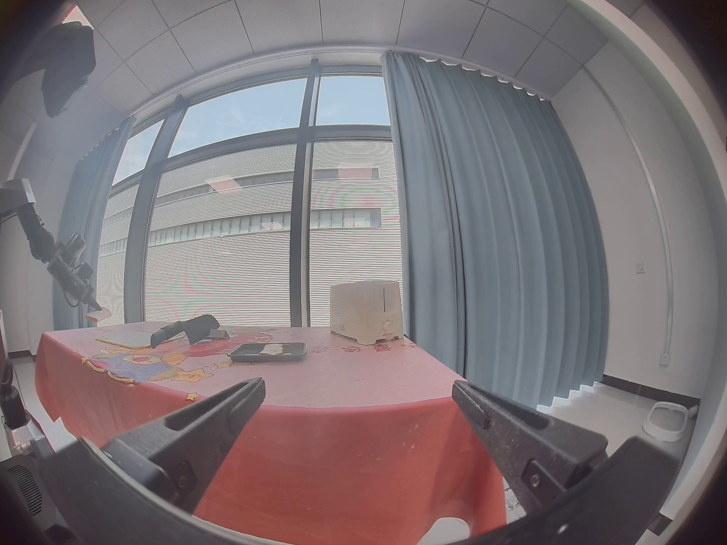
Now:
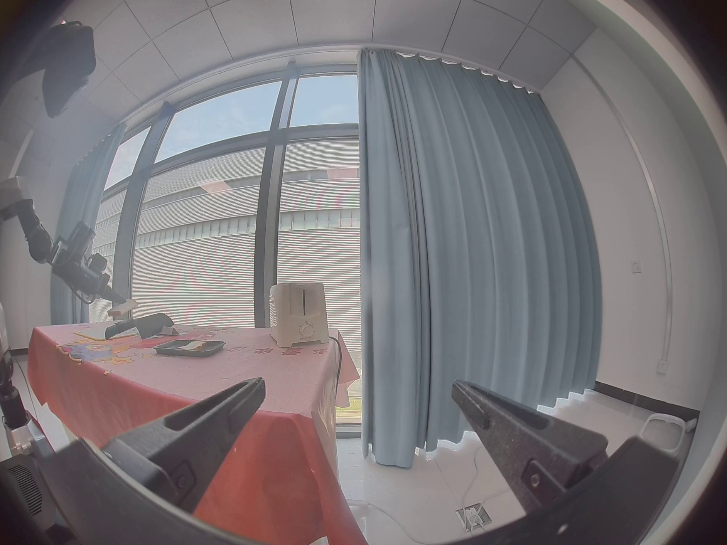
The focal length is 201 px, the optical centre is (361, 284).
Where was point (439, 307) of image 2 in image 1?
[474, 304]
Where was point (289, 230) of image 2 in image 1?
[323, 229]
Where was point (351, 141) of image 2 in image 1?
[380, 142]
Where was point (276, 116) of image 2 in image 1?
[305, 114]
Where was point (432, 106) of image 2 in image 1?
[458, 112]
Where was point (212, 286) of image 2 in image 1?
[239, 285]
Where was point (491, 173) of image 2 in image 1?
[513, 179]
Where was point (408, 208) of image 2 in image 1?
[445, 210]
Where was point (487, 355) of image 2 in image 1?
[513, 348]
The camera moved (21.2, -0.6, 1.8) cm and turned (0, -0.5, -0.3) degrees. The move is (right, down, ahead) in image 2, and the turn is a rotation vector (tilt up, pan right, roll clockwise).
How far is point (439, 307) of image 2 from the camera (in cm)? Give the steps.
Match in image 1: (474, 304)
Lens distortion: too large to triangulate
Depth ≈ 93.9 cm
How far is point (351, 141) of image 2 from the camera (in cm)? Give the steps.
Match in image 1: (380, 142)
Lens distortion: too large to triangulate
Depth ≈ 115.3 cm
